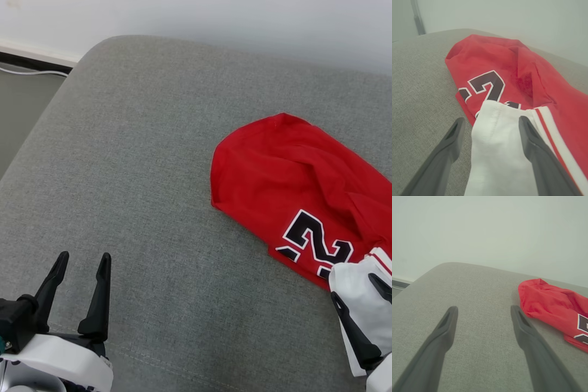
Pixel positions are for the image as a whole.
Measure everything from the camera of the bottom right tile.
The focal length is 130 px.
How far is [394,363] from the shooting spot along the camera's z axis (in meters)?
0.196

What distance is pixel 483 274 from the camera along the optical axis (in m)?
0.469

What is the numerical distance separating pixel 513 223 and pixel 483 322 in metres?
0.526

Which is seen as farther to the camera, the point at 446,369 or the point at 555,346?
the point at 555,346

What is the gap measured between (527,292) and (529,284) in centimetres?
4.6

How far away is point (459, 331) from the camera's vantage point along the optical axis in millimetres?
251

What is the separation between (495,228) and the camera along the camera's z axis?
64.1cm

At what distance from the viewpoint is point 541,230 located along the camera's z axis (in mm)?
614

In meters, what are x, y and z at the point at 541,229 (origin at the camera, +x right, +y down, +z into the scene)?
(0.230, -0.287, 0.612)

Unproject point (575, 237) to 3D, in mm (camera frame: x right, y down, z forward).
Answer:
(380, -251, 603)

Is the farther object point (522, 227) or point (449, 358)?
point (522, 227)

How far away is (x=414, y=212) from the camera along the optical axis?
0.659m

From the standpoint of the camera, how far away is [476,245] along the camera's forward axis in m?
0.701

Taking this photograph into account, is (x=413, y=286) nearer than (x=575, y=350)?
No

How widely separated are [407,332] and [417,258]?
701mm

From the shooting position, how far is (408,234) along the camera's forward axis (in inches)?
28.79

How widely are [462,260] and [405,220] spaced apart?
13.96 inches
